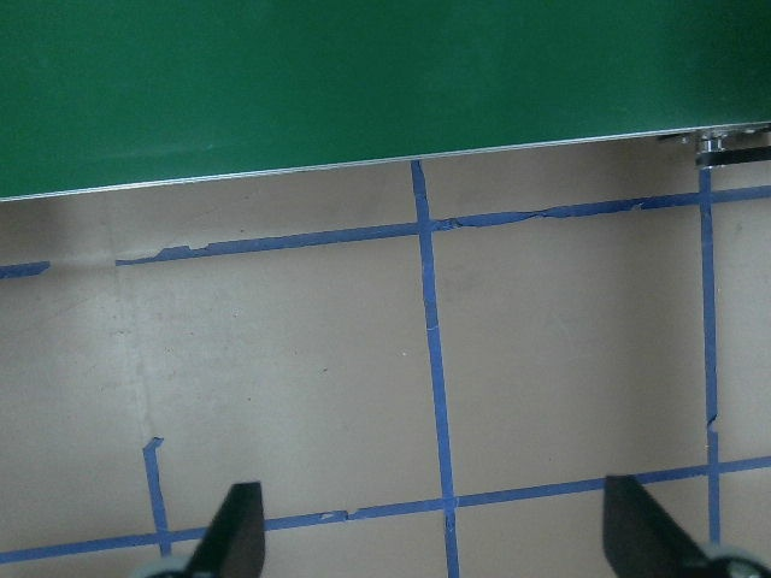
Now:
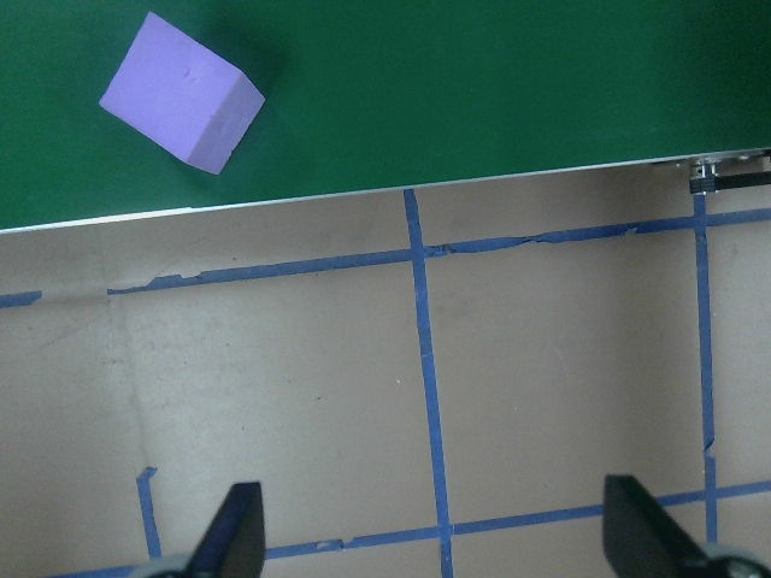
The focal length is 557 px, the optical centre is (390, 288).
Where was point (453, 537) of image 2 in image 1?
[457, 509]
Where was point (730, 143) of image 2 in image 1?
[732, 118]
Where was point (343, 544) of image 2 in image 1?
[348, 515]
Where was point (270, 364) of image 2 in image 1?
[277, 336]
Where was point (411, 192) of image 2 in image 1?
[418, 164]
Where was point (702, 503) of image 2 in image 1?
[705, 478]
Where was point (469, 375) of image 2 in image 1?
[474, 348]
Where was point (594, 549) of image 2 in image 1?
[597, 523]
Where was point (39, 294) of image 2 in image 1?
[47, 264]
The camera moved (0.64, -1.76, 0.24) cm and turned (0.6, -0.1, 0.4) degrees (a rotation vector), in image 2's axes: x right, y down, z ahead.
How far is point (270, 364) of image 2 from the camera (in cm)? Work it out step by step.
Same point in image 1: (277, 336)
Lens distortion: small
Corrected for the turn = (277, 336) rotated by (-0.6, 0.1, -0.4) degrees = (278, 343)
Shift in y = 343 − 364 = -21 px
Pixels from centre = 343 − 288 = 55 px
Depth = (focal length × move down − pixels from centre × move ahead) / shift = (557 × (-1.76) − 55 × 0.24) / (-21) = (-980.32 − 13.2) / (-21) = -993.52 / (-21) = 47.3 cm
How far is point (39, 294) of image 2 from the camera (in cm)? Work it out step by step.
Same point in image 1: (47, 264)
Lens distortion: small
Corrected for the turn = (47, 264) rotated by (-0.6, 0.1, -0.4) degrees = (48, 272)
Shift in y = 272 − 294 = -22 px
Pixels from centre = 272 − 288 = -16 px
Depth = (focal length × move down − pixels from centre × move ahead) / shift = (557 × (-1.76) − (-16) × 0.24) / (-22) = (-980.32 − (-3.84)) / (-22) = -976.48 / (-22) = 44.4 cm
